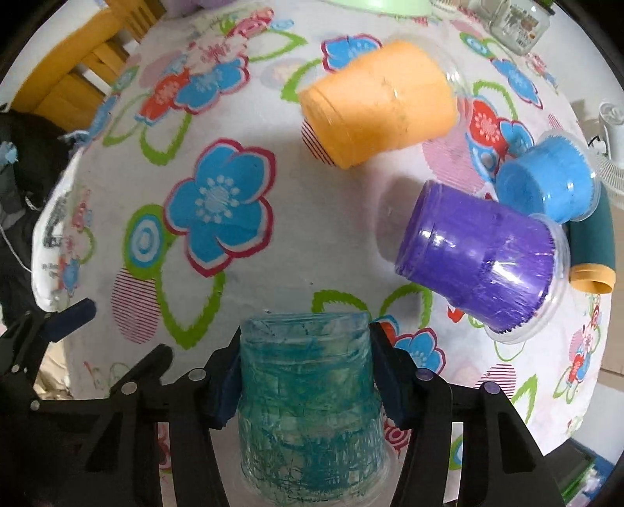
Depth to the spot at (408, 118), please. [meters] 0.102 m.
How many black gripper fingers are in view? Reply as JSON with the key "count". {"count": 2}
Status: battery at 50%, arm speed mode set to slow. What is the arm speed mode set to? Slow
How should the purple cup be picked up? Gently, gripping it around its sides
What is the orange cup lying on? A flowered tablecloth
